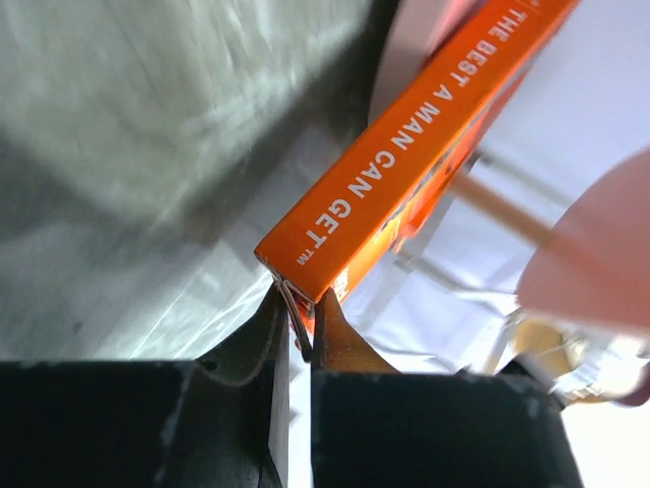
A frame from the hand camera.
what depth is the surface at column 474, row 219 at
[centimeters] Use a full sentence.
Answer: The surface at column 474, row 219 sits 89.2cm from the camera.
Are the camera and the surface at column 433, row 46 less than 28cm apart?
Answer: yes
Is the surface at column 252, row 275 or is the surface at column 596, row 249 the farther one from the camera? Use a full sentence.
Answer: Measured from the camera, the farther of the surface at column 252, row 275 and the surface at column 596, row 249 is the surface at column 596, row 249.
So how far away from us is the surface at column 268, row 218 in this picture, in centimeters? Use a full sentence.
Answer: From the look of it, the surface at column 268, row 218 is 19.1cm from the camera.
Would you say the surface at column 70, row 100 sits under 4cm away from the camera?
Answer: no
I need to know: is the surface at column 52, row 20 over 4cm from the camera?
Answer: yes
